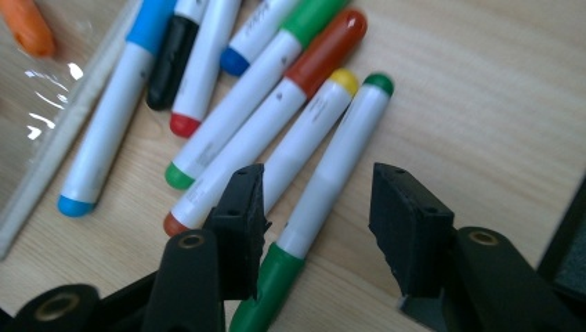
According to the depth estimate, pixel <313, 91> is 14 centimeters from the camera.
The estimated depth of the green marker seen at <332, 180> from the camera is 13 centimeters.
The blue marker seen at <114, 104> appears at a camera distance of 15 centimeters.
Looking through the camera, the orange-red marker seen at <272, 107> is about 14 centimeters away.
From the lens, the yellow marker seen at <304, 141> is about 14 centimeters away.
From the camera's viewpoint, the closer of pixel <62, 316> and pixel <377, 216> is pixel <62, 316>.
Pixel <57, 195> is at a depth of 16 centimeters.
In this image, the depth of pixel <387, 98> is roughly 14 centimeters.
